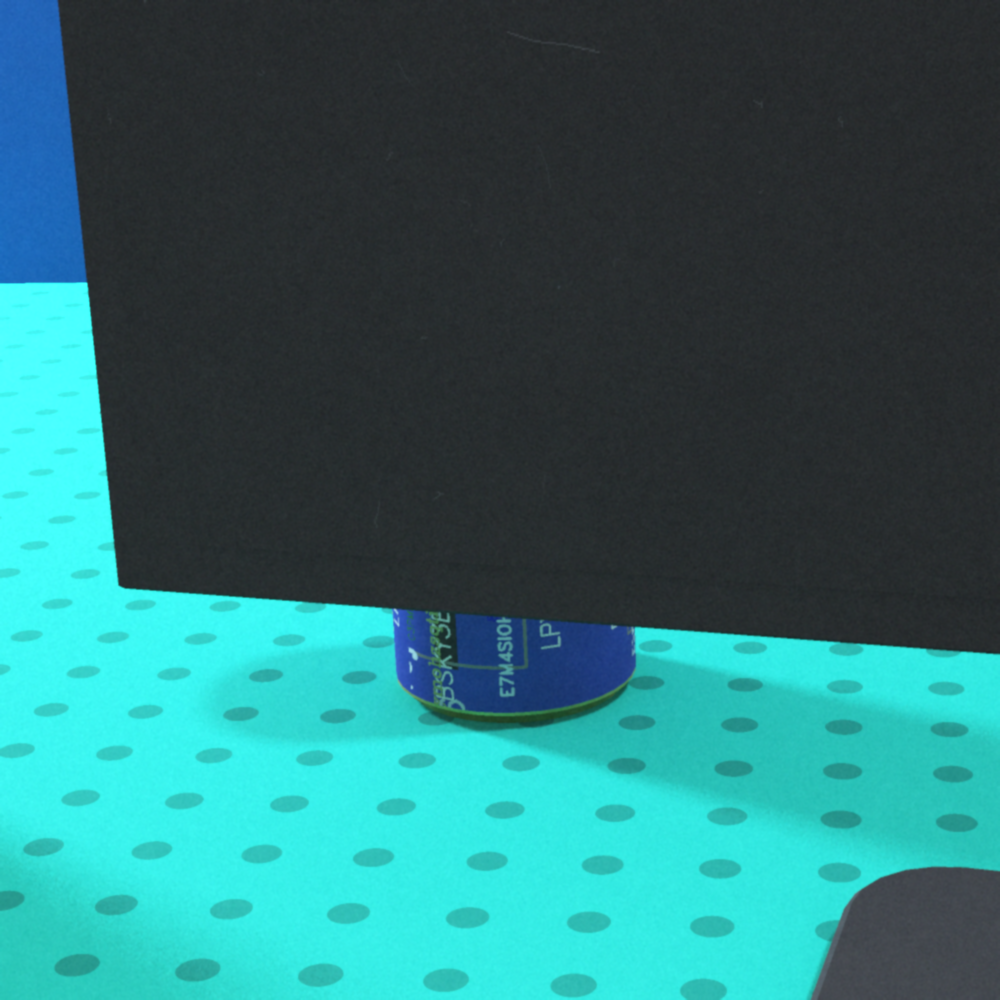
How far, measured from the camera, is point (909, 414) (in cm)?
42.8

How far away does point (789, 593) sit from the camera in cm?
44.7

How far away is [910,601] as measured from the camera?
0.440 metres

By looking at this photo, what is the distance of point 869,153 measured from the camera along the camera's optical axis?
16.34 inches

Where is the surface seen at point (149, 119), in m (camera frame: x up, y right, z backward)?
(0.077, -0.071, -0.458)

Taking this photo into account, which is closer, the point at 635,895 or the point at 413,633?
the point at 635,895

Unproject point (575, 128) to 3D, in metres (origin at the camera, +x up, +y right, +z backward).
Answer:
(0.071, 0.014, -0.431)

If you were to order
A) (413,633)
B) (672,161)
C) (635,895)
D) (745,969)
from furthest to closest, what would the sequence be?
(413,633) → (635,895) → (745,969) → (672,161)

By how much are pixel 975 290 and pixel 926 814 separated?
22.1cm

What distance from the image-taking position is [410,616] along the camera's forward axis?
2.200 feet

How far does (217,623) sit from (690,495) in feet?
1.118

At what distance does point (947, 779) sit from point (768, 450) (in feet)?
0.694

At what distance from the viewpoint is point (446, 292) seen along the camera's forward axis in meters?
0.450

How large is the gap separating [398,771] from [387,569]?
0.582 feet

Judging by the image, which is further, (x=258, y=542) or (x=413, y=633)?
(x=413, y=633)

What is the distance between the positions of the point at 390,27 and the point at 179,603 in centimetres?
37.5

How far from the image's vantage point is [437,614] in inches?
26.03

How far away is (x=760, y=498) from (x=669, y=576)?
0.084 ft

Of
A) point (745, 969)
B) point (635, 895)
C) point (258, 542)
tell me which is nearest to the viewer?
point (258, 542)

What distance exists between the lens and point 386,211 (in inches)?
17.64

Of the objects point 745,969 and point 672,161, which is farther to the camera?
point 745,969

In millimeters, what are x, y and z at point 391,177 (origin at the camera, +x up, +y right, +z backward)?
(64, -21, -446)

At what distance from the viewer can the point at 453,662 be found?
26.10 inches
